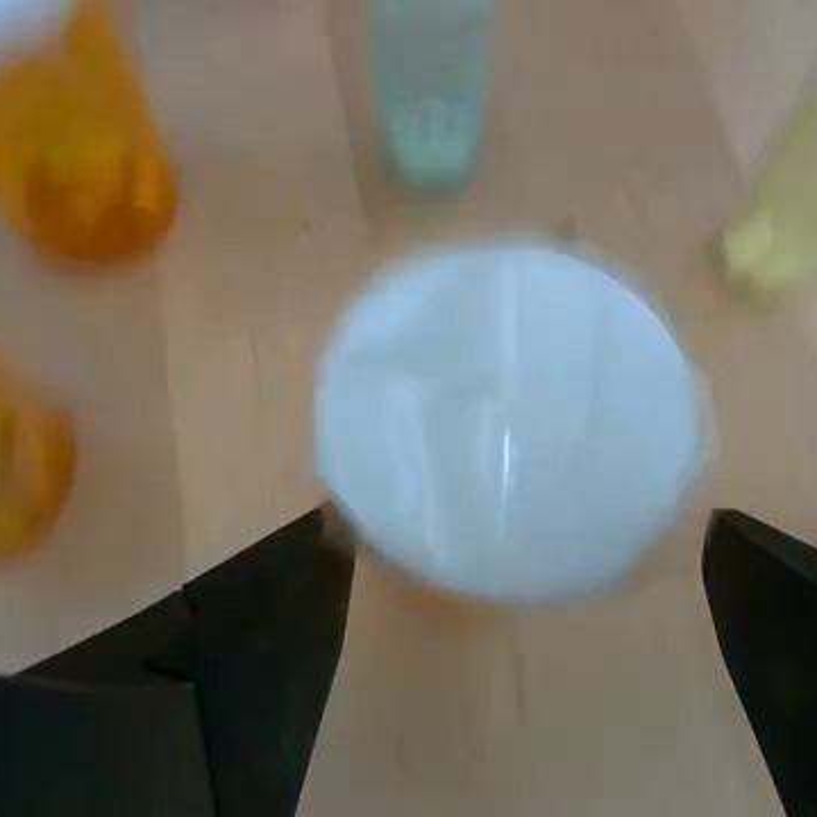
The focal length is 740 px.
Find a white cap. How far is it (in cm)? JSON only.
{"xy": [516, 411], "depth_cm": 9.0}
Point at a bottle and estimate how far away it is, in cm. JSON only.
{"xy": [7, 78], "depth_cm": 11.3}
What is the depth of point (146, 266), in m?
0.165
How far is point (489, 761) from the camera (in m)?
0.135
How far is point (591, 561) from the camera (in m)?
0.086
